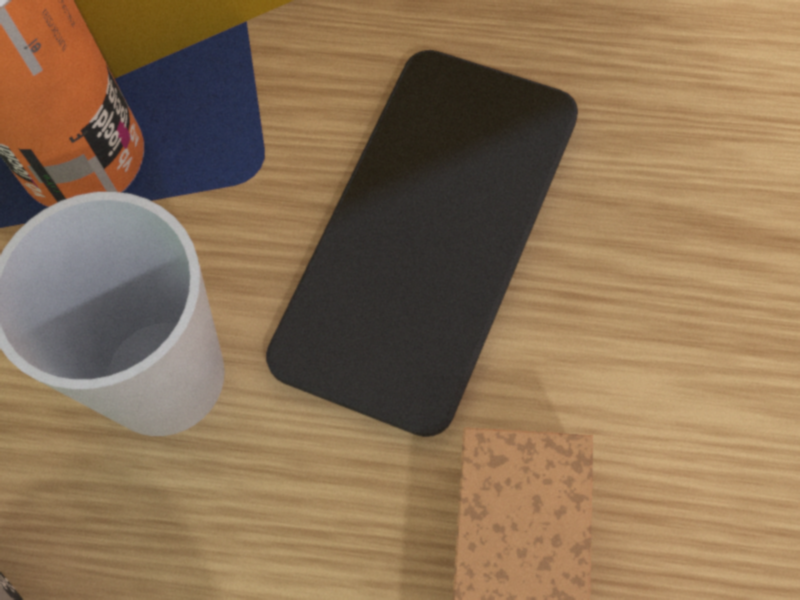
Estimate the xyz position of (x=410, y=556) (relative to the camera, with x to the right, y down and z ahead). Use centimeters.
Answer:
(0.4, 9.2, 41.5)

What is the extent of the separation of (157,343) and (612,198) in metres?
0.189

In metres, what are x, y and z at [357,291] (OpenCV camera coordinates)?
(-0.016, -0.003, 0.447)

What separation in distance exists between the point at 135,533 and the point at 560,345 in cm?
17.3

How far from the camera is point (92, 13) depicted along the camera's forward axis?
0.462 metres

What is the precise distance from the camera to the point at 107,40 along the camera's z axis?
479mm

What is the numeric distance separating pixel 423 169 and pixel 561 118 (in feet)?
0.198

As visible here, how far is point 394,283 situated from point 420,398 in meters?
0.048

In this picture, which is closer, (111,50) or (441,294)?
(441,294)

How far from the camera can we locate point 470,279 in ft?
1.464

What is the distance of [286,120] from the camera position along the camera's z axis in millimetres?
488

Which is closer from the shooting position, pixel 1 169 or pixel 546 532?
pixel 546 532

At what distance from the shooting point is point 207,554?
420 mm

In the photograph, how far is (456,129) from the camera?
472 mm

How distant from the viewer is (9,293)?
375 mm

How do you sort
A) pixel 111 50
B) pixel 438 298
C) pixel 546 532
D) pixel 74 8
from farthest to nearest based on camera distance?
pixel 111 50 → pixel 438 298 → pixel 74 8 → pixel 546 532

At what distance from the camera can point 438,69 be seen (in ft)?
1.587
